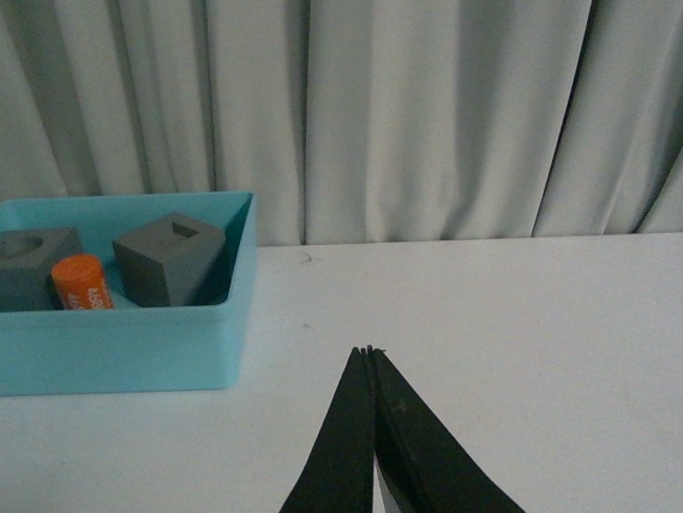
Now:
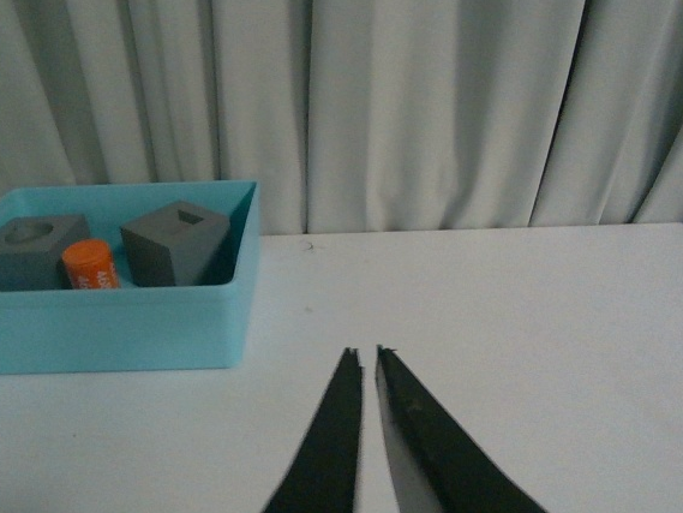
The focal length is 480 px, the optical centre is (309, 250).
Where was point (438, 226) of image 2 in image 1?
[439, 237]
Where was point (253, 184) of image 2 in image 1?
[250, 195]
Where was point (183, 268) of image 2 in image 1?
[176, 283]
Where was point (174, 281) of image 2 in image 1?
[168, 297]
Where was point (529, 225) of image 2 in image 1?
[533, 235]
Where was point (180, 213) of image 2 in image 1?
[174, 225]
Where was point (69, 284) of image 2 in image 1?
[58, 301]
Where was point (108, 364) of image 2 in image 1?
[99, 385]
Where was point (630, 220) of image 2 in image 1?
[635, 230]
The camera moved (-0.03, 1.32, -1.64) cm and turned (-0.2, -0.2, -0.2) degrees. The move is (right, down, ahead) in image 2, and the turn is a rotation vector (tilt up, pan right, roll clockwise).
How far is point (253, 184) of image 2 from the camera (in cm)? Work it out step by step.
In image 1: (250, 195)
Lens distortion: small
Corrected for the turn = (250, 195) rotated by (0.2, 0.2, 0.2) degrees = (252, 193)
Parallax in y = 193 − 184 = 9 px, too small to triangulate
Depth ≈ 60.9 cm
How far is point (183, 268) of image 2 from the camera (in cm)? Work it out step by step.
In image 1: (176, 283)
Lens distortion: small
Corrected for the turn = (176, 283) rotated by (0.2, 0.2, 0.2) degrees = (178, 281)
Parallax in y = 281 − 268 = 13 px
Pixels from centre = 281 − 250 = 31 px
Depth = (focal length × move down − pixels from centre × move ahead) / parallax = (480 × 1.32 − 31 × (-1.64)) / 13 = (633.6 − (-50.84)) / 13 = 684.44 / 13 = 52.6 cm
